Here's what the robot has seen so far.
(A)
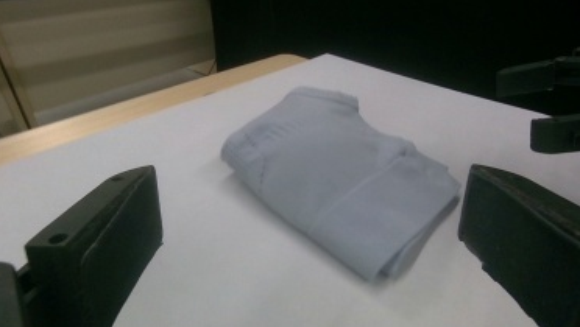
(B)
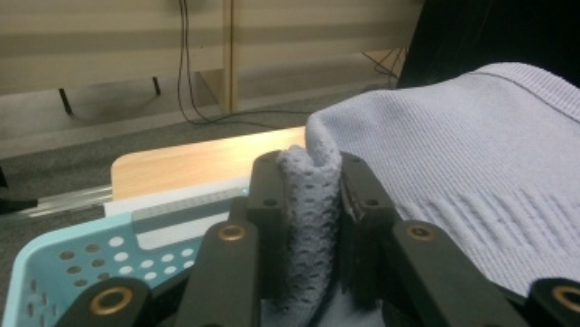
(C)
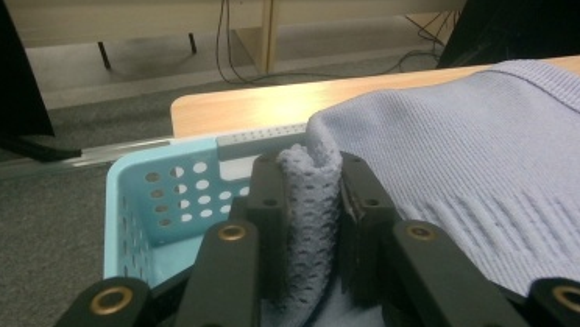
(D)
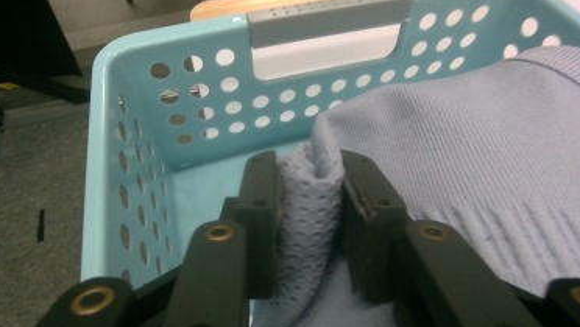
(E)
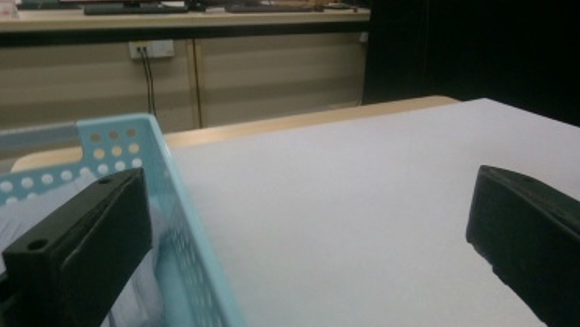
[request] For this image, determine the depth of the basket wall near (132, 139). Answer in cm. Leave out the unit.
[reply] 30.9
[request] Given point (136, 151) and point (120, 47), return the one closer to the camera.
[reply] point (136, 151)
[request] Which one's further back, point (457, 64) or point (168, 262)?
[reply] point (457, 64)
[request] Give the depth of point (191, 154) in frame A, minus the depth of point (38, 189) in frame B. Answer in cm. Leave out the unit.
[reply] -79.2
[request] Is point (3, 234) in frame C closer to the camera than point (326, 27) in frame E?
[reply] Yep
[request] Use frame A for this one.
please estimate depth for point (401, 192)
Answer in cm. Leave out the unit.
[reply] 27.1
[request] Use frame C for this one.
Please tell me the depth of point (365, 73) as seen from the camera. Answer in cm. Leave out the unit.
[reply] 170.2
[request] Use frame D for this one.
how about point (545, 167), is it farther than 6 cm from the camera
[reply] Yep
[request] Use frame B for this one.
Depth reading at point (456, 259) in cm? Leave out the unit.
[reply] 6.4
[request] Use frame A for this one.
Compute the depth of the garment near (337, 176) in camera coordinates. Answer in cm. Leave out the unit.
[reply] 26.0
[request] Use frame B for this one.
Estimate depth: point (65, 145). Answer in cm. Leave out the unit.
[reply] 130.4
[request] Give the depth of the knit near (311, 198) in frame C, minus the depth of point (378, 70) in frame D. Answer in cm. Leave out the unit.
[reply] -10.2
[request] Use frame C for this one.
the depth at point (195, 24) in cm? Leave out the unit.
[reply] 128.1
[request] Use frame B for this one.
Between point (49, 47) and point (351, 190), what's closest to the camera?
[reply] point (351, 190)
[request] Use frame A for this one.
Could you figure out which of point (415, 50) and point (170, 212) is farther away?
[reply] point (415, 50)
